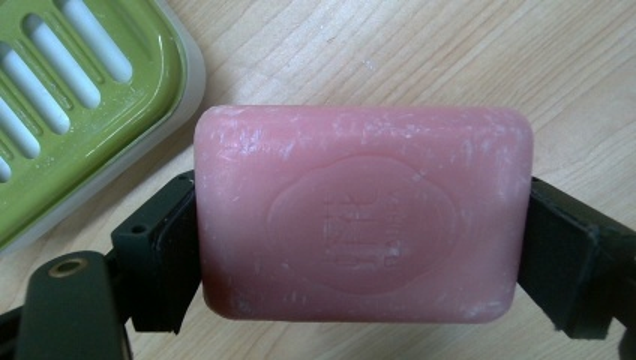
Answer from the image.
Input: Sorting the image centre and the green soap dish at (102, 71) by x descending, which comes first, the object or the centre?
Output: The centre
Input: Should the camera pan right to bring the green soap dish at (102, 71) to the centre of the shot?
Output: No
